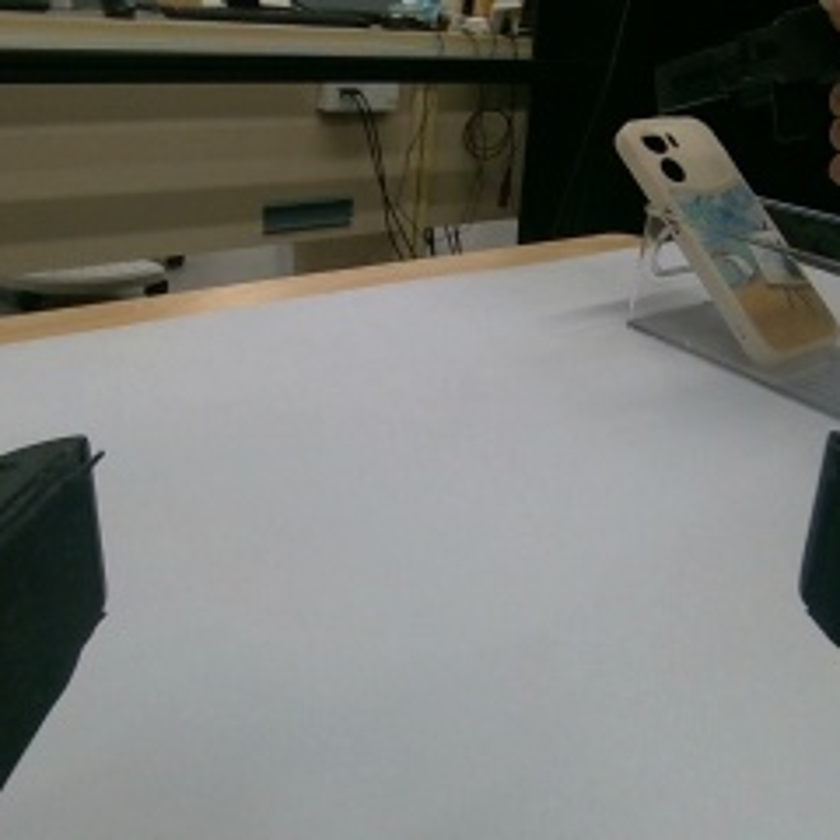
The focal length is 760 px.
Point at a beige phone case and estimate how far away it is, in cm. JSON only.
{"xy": [729, 239], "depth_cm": 43.7}
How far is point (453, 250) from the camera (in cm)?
188.2
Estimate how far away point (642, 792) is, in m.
0.187
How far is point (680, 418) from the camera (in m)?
0.367
